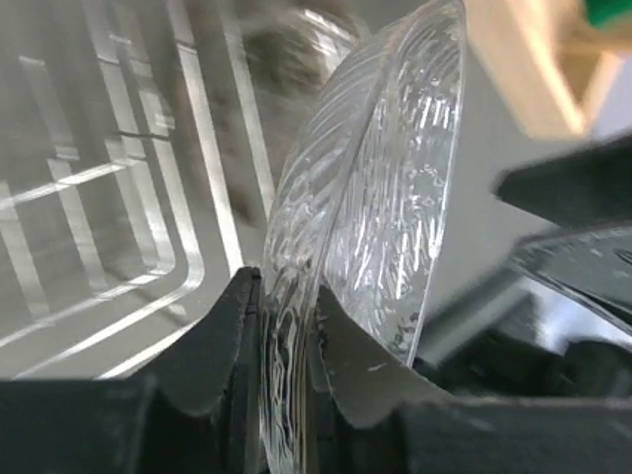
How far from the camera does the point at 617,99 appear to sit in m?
0.71

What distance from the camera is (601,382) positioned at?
48.2 centimetres

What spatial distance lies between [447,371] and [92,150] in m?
0.39

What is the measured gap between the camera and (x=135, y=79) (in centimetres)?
31.0

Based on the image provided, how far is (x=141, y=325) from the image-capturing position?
13.30 inches

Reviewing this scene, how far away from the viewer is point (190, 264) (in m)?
0.35

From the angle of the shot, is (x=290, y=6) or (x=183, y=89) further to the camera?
(x=290, y=6)

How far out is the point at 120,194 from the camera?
1.036 feet

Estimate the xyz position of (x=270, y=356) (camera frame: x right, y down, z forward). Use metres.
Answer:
(-0.009, 0.024, 0.116)

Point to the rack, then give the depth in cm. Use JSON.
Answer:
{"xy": [18, 191], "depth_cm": 27.9}

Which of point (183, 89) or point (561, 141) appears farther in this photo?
point (561, 141)

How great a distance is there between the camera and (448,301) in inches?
21.61

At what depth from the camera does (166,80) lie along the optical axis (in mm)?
322

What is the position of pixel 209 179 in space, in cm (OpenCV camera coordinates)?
(-6.6, -3.5, 35.3)

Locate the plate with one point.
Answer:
(374, 191)

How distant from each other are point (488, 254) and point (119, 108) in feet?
1.30

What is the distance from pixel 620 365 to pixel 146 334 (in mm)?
378

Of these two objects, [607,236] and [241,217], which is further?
[241,217]

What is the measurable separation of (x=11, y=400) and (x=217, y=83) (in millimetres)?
329
